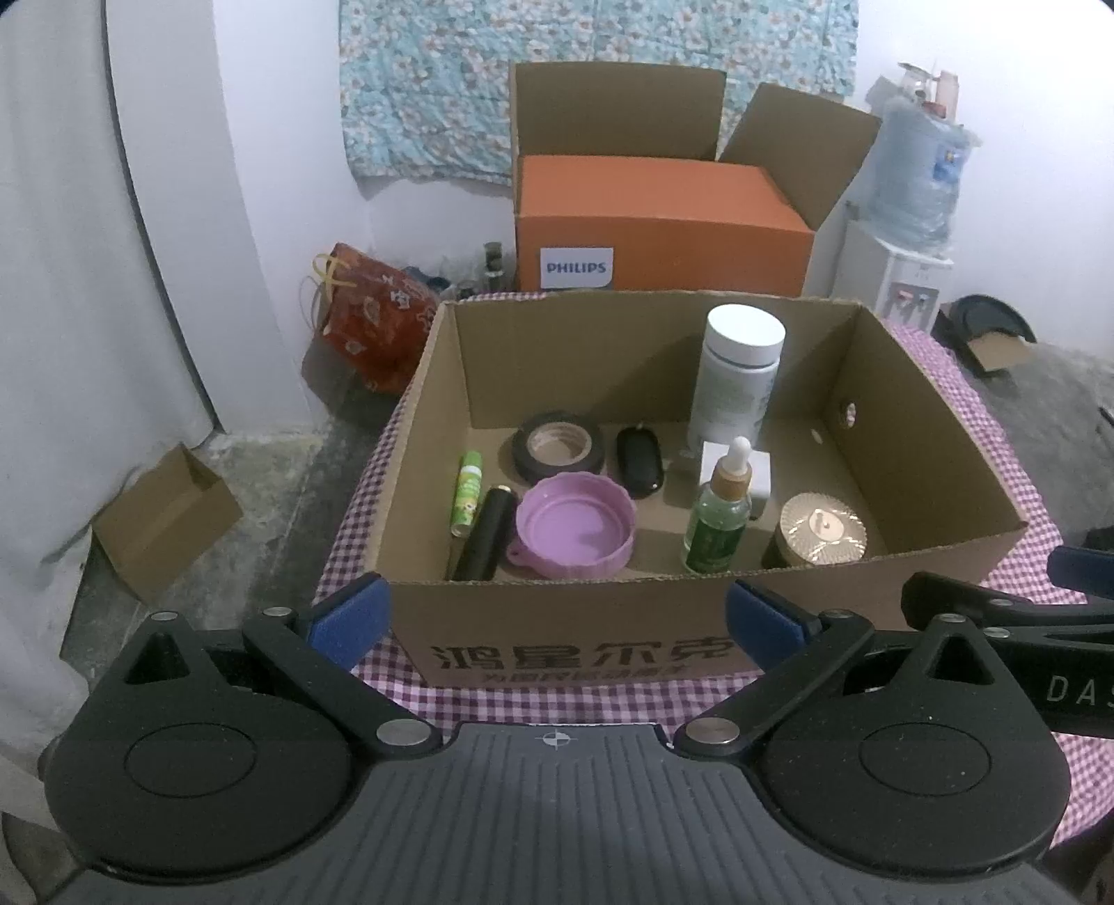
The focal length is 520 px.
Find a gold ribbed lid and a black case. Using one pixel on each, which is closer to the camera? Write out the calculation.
Gold ribbed lid: at (822, 531), depth ≈ 26.5 cm
Black case: at (639, 461), depth ≈ 34.9 cm
Comparison: 26.5 < 34.9
Closer to the camera: gold ribbed lid
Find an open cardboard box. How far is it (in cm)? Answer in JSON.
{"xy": [565, 644], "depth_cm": 21.4}
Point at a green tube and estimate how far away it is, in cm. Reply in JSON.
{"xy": [468, 491], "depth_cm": 33.1}
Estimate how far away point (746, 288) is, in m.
0.69
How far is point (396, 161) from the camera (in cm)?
119.0
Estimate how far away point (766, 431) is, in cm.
38.9
